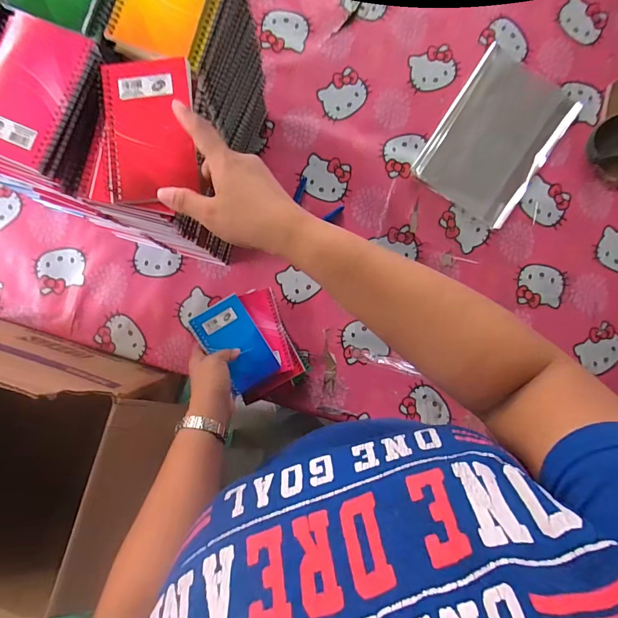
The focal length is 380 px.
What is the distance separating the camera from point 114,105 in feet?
1.168

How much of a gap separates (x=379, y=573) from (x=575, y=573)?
0.291ft

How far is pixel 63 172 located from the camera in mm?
378

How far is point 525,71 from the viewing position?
2.066 ft

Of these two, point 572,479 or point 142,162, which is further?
point 142,162

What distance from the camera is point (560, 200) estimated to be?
0.628 metres

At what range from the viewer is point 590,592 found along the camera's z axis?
0.158 metres

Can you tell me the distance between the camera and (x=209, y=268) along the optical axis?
627 mm

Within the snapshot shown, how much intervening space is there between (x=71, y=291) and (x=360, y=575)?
0.614 metres

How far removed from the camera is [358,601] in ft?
0.630

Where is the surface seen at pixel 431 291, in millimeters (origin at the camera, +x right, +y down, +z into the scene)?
(93, -13, 287)

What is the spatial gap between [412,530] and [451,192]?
566mm

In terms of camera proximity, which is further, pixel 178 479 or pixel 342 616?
pixel 178 479

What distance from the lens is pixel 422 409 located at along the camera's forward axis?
624 mm

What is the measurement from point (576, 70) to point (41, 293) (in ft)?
3.154

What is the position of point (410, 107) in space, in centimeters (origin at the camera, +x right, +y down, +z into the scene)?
(17.1, -33.9, 63.8)

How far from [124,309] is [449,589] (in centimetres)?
59.1

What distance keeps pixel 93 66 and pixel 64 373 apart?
1.124 ft

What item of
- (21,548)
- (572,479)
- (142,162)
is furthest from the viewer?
(21,548)

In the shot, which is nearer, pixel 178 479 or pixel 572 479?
pixel 572 479

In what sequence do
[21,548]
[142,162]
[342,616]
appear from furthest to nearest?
[21,548], [142,162], [342,616]

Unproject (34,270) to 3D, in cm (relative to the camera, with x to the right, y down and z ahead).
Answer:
(-44.6, -6.2, 61.6)

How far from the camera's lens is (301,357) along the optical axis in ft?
2.017
